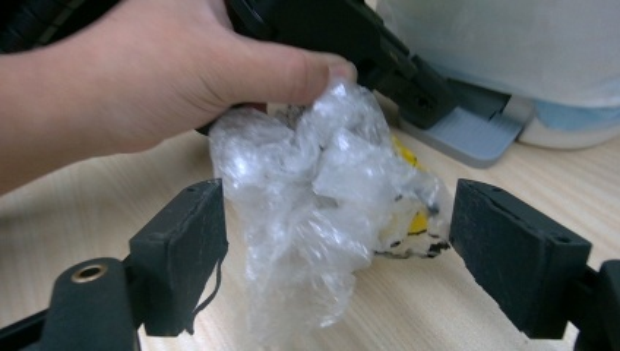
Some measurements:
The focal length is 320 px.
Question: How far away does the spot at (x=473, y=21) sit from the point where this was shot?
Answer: 14.5 cm from the camera.

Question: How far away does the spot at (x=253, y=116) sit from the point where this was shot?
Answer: 13.5 cm from the camera.

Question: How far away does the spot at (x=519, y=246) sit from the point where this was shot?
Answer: 7.1 cm from the camera.

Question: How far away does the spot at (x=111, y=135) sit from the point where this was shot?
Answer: 12.5 cm from the camera.

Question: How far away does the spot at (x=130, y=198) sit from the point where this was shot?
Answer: 19.2 cm from the camera.

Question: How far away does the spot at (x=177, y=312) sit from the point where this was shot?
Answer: 6.7 cm from the camera.

